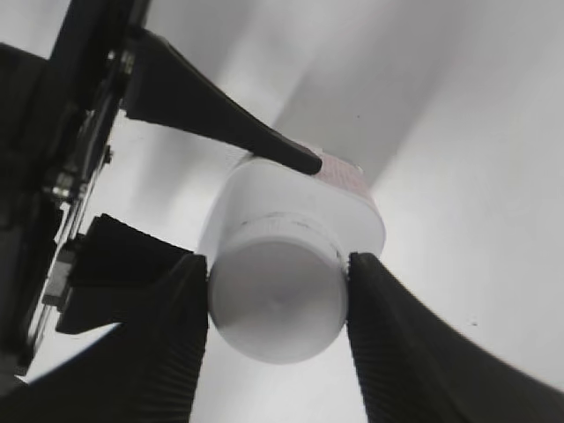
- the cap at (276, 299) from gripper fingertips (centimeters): 0.4
